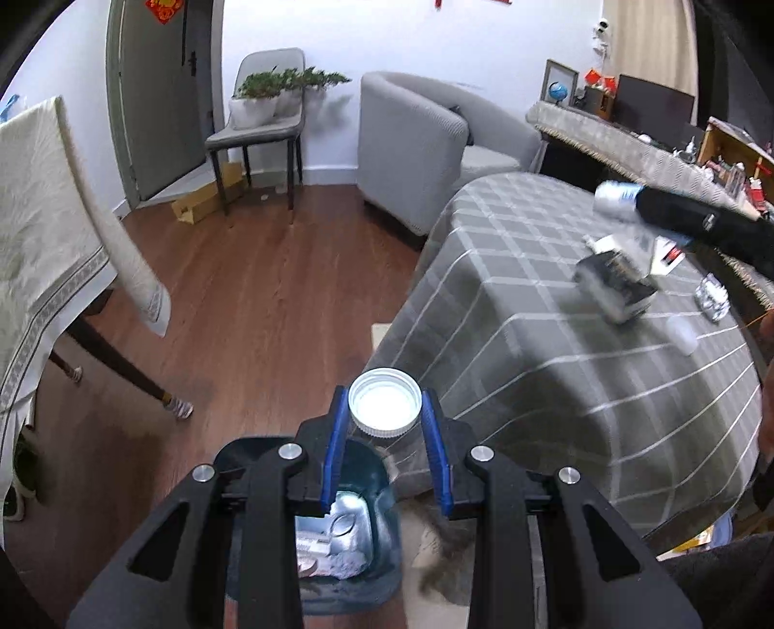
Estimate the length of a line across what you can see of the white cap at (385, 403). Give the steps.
Real size ≈ 3.3 cm
Edges: (385, 367), (385, 439)
Size in pixels = 439 - 367 = 72 px
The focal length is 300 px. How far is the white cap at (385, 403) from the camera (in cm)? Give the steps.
Distance from the camera = focal length · real size / size in pixels = 300 · 3.3 / 72 = 13.8 cm
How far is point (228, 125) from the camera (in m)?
1.05
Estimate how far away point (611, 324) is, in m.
0.16
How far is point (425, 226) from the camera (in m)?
1.01
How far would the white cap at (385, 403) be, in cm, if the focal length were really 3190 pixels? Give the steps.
Distance from the camera = focal length · real size / size in pixels = 3190 · 3.3 / 72 = 146.2 cm
